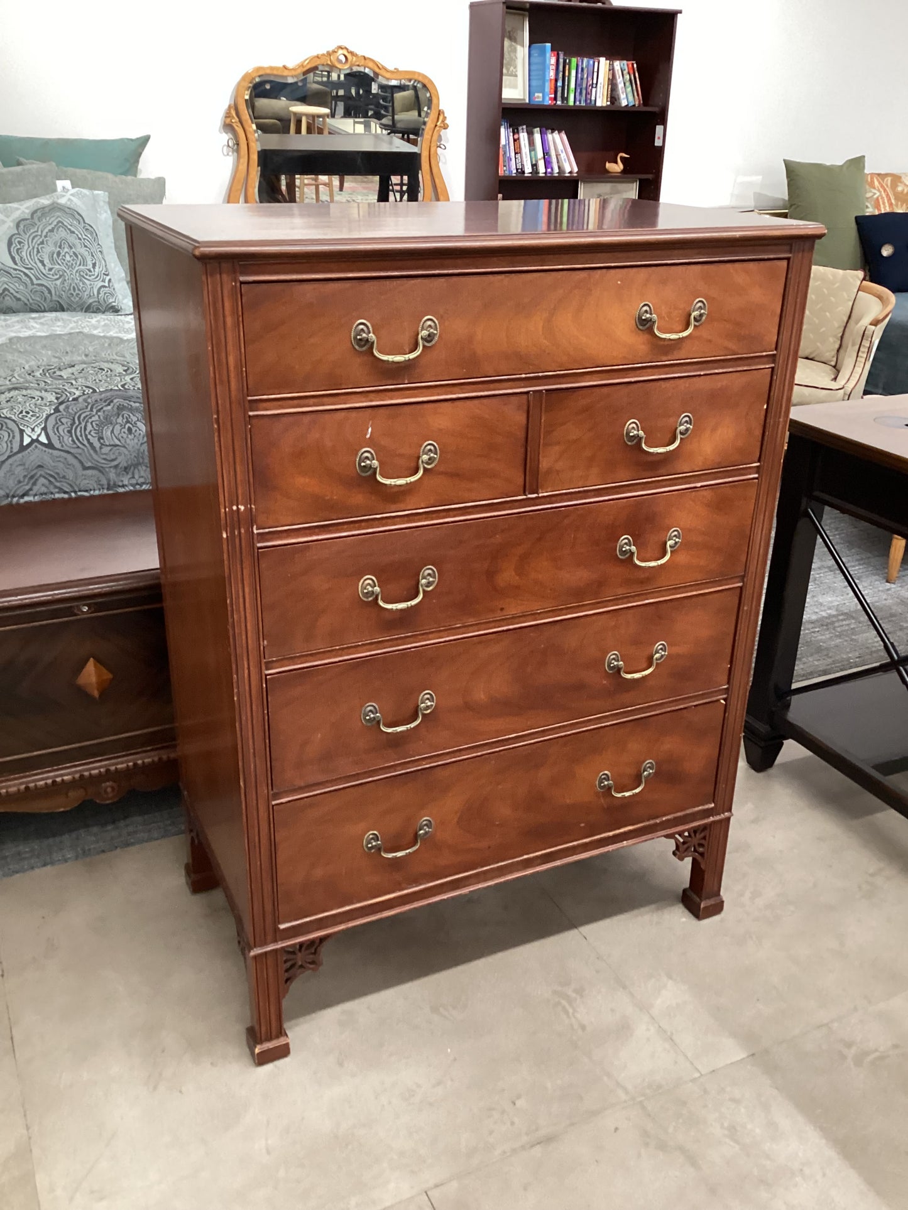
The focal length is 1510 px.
> Could you estimate how far the dresser foot seen at (704, 866) is from the camera, in m? Answer in JSON.
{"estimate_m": 2.79}
> Does the wooden chest of drawers have a width larger than 0.8 metres? Answer in JSON.
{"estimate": true}
> How long do you think the dresser foot seen at (704, 866) is, in m? Answer in JSON.
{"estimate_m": 0.17}
